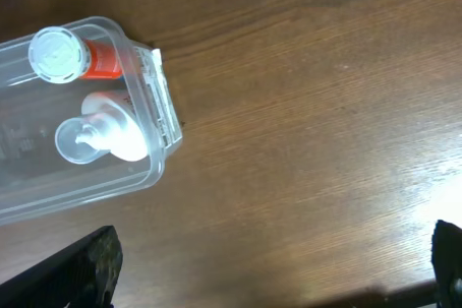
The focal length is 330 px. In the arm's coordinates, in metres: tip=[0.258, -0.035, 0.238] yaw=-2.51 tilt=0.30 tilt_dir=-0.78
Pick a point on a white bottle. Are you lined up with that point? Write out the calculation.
White bottle: at (94, 134)
Spot straight below the gripper: (276, 126)
Gap right in the image: about -0.116 m
Gap up in the image: about 0.011 m (measured in the arm's xy plane; from this camera angle, the point appears below the landing spot)
Image right, in the arm's axes = (cos(yaw), sin(yaw)) = (cos(-2.51), sin(-2.51)) = (-0.807, -0.590)
Image up, in the arm's axes = (-sin(yaw), cos(yaw)) = (0.590, -0.807)
Move = gap right * image right + gap up * image up = -0.116 * (-0.807, -0.590) + 0.011 * (0.590, -0.807) = (0.100, 0.060) m
New position = tip + move = (0.258, -0.035) + (0.100, 0.060) = (0.358, 0.025) m
Distance to move = sqrt(0.100^2 + 0.060^2) = 0.117 m
Lined up (within 0.02 m)? 0.117 >= 0.02, so no
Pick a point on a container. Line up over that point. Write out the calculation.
Container: at (12, 181)
Spot straight below the gripper: (276, 126)
Gap right in the image: about -0.297 m
Gap up in the image: about -0.068 m
Image right, in the arm's axes = (cos(yaw), sin(yaw)) = (cos(-2.51), sin(-2.51)) = (-0.807, -0.590)
Image up, in the arm's axes = (-sin(yaw), cos(yaw)) = (0.590, -0.807)
Move = gap right * image right + gap up * image up = -0.297 * (-0.807, -0.590) + (-0.068) * (0.590, -0.807) = (0.200, 0.230) m
New position = tip + move = (0.258, -0.035) + (0.200, 0.230) = (0.458, 0.195) m
Distance to move = sqrt(0.200^2 + 0.230^2) = 0.305 m
Lined up already (within 0.02 m)? 0.305 >= 0.02, so no
